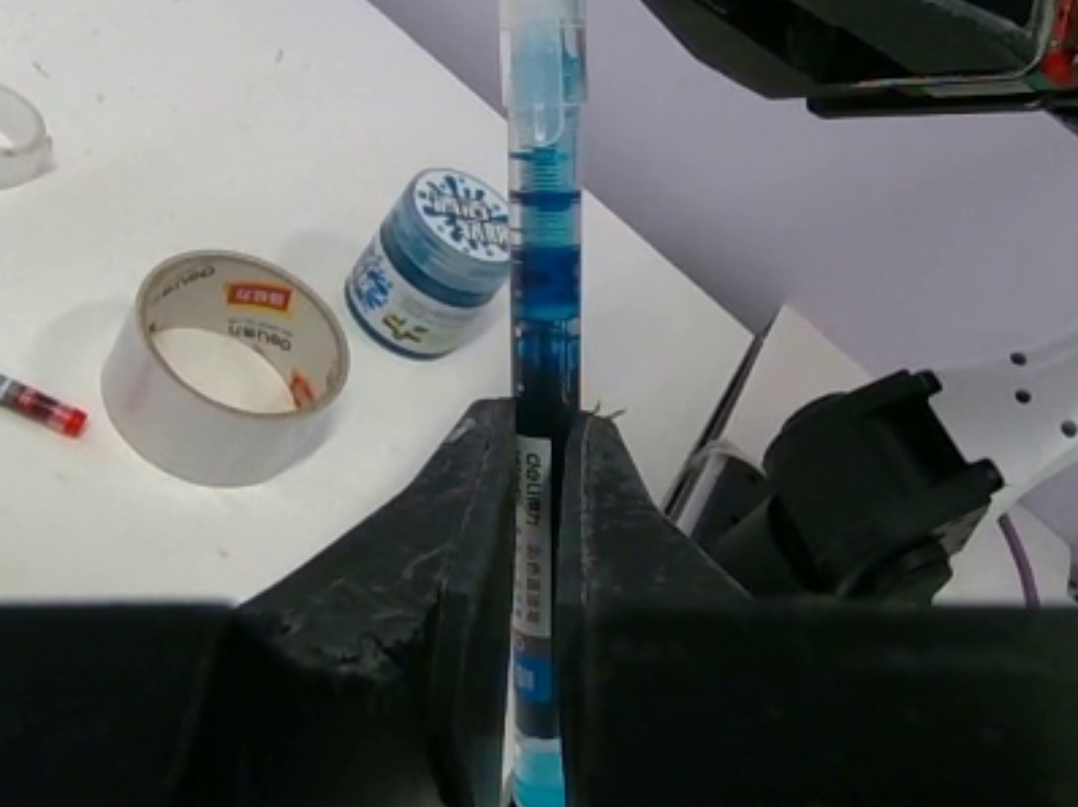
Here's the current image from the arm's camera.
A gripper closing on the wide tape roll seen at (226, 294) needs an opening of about 7.7 centimeters.
